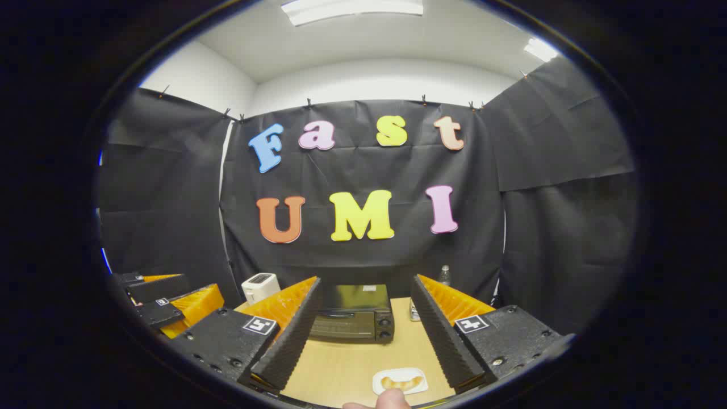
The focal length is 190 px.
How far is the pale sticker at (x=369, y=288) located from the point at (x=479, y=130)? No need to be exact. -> 137 cm.
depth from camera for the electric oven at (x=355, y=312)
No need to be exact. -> 46 cm.
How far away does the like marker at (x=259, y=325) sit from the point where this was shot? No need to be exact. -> 6 cm.
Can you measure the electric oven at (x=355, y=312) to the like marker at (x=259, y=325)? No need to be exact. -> 50 cm.
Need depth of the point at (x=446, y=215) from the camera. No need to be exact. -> 98 cm.
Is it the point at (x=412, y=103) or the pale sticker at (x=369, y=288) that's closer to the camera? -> The pale sticker at (x=369, y=288).
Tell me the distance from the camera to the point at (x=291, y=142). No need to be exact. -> 101 cm.
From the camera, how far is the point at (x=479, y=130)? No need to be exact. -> 104 cm.
